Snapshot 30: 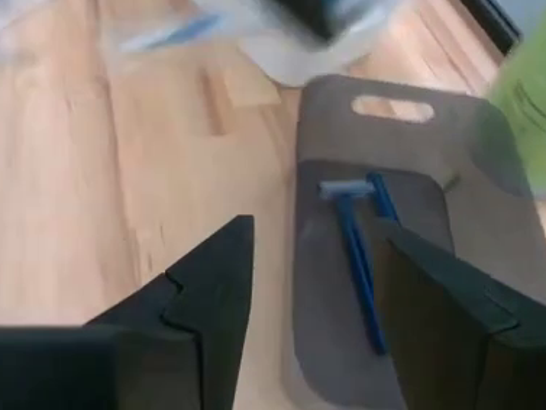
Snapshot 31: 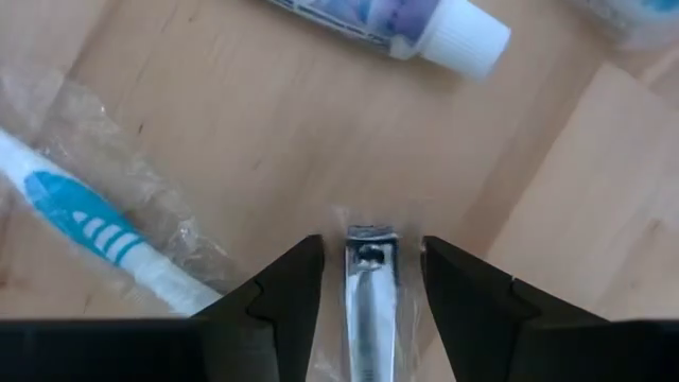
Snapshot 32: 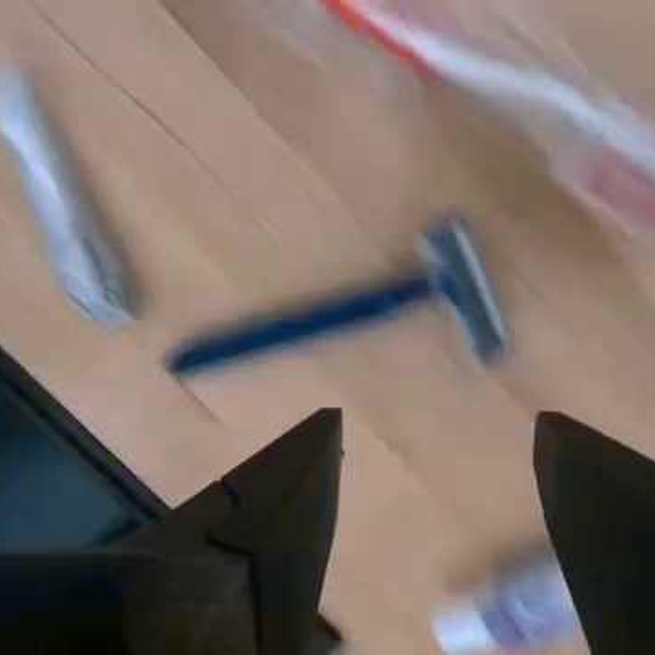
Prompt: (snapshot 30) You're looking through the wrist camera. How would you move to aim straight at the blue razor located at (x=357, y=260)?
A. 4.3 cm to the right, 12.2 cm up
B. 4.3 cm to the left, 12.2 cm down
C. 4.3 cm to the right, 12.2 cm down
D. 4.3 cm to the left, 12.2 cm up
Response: C

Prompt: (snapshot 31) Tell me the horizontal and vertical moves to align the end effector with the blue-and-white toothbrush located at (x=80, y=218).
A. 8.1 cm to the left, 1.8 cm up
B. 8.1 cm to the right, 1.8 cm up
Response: A

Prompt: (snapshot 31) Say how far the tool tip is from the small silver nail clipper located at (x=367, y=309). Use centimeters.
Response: 1.7 cm.

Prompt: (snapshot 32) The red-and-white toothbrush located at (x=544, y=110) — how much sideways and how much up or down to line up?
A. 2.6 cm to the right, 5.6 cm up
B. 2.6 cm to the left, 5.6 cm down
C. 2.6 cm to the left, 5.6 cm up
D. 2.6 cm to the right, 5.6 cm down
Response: A

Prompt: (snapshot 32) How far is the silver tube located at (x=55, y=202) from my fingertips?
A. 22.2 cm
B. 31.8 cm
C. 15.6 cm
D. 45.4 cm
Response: C

